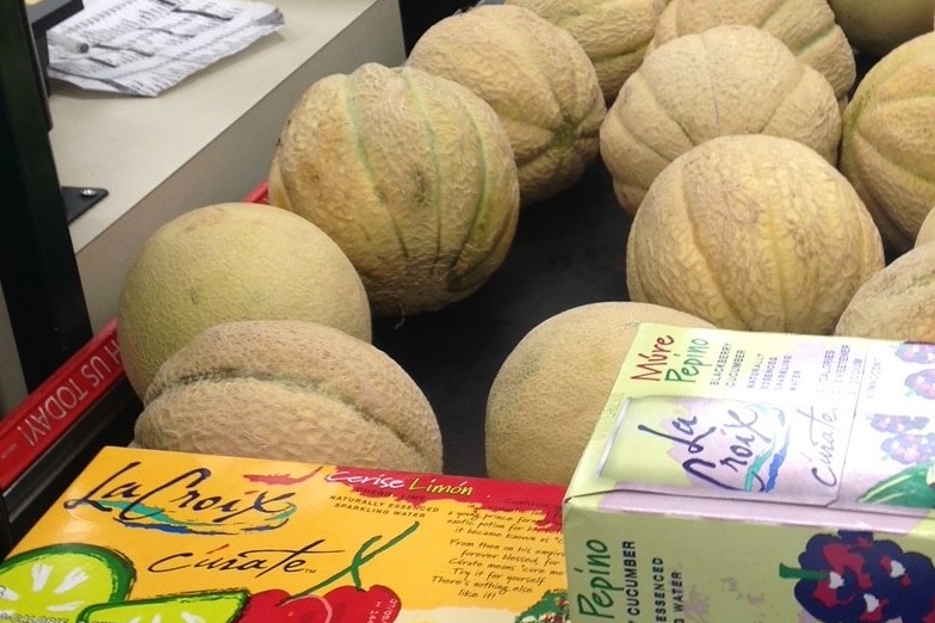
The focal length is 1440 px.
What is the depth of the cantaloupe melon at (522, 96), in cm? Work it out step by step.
Edges: (441, 20), (574, 183)
True span ≈ 19.9 cm
Apparent span = √((574 − 441)² + (183 − 20)²) = 210 px
Distance from the camera = focal length × true span ÷ apparent span = 1440 × 19.9 ÷ 210 = 136.5 cm
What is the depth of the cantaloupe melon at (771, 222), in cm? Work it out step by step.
Edges: (625, 248), (883, 246)
True span ≈ 19.3 cm
Apparent span = √((883 − 625)² + (248 − 246)²) = 258 px
Distance from the camera = focal length × true span ÷ apparent span = 1440 × 19.3 ÷ 258 = 107.7 cm
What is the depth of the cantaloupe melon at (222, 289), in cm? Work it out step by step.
Edges: (118, 344), (362, 282)
True span ≈ 18.7 cm
Apparent span = √((362 − 118)² + (344 − 282)²) = 252 px
Distance from the camera = focal length × true span ÷ apparent span = 1440 × 18.7 ÷ 252 = 106.9 cm
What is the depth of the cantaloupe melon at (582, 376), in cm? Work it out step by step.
Edges: (650, 303), (491, 478)
True span ≈ 15.7 cm
Apparent span = √((650 − 491)² + (478 − 303)²) = 236 px
Distance from the camera = focal length × true span ÷ apparent span = 1440 × 15.7 ÷ 236 = 95.8 cm
